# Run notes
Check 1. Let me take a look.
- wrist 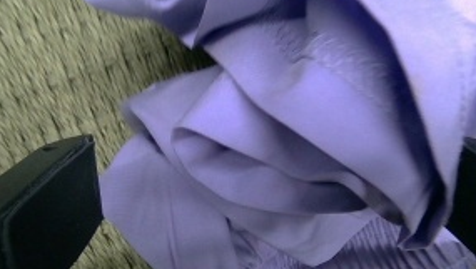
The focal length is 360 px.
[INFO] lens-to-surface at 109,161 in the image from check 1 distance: 18.3 centimeters
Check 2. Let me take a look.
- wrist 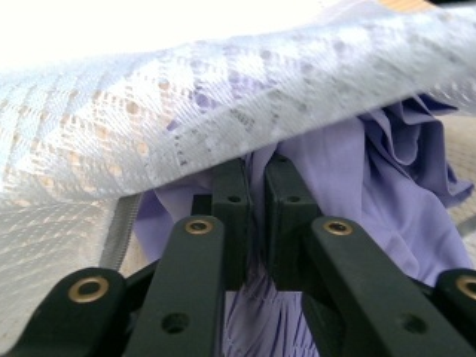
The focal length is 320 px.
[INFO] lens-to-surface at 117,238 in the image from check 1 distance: 18.7 centimeters
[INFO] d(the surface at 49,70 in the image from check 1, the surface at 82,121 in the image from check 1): 2.9 centimeters
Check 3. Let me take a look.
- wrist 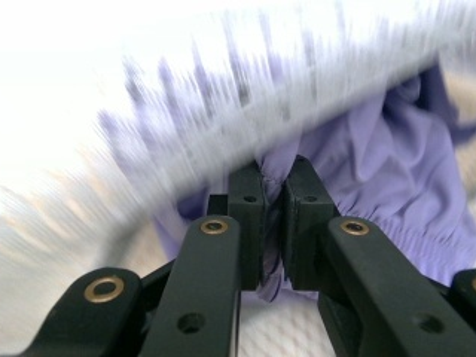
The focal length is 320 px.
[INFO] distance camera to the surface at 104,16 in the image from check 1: 18.1 centimeters
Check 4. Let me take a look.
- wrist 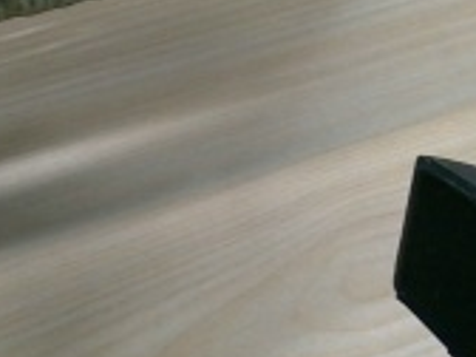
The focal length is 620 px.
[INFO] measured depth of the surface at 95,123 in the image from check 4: 15.8 centimeters
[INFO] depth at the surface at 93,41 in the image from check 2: 26.0 centimeters
